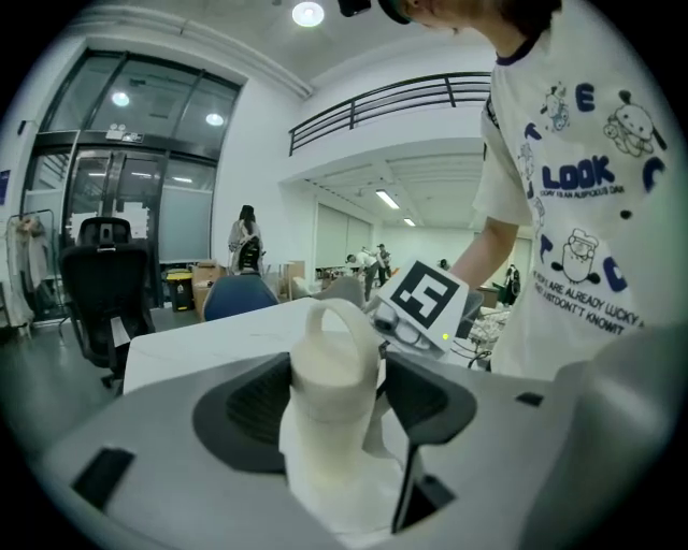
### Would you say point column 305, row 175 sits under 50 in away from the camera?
nope

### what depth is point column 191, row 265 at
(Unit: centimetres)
approximately 206.8 cm

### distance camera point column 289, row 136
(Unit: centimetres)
approximately 282.1 cm

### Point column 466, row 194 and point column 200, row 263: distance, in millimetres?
approximately 5209 mm

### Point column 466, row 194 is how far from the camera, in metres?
approximately 2.912 m

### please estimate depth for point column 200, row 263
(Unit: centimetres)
approximately 187.2 cm

